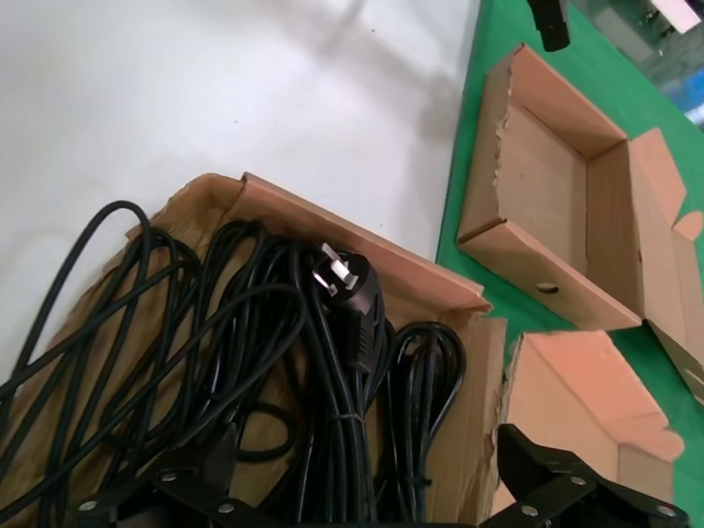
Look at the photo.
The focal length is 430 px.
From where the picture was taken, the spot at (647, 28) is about 3.354 metres away.
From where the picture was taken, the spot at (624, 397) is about 0.338 metres away.
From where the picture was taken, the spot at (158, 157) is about 0.278 metres away.
